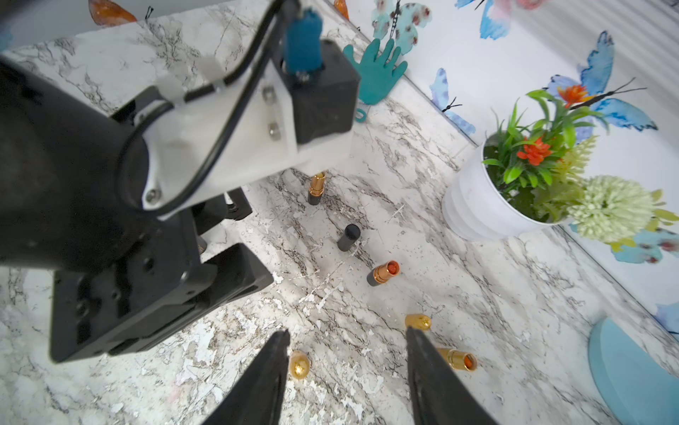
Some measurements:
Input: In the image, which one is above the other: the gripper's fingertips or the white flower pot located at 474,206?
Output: the white flower pot located at 474,206
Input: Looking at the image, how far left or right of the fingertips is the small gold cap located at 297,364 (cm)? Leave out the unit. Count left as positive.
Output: 4.4
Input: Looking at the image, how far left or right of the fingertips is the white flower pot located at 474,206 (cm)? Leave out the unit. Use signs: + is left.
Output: -16.9
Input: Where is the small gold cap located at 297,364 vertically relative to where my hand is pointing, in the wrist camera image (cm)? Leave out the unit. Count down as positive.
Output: 14.3
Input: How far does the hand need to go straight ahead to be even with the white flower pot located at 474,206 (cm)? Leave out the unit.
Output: 21.5
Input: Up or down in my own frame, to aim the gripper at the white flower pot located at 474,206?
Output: down
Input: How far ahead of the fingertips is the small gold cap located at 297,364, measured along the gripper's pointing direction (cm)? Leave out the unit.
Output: 8.4
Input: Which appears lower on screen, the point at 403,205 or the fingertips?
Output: the fingertips
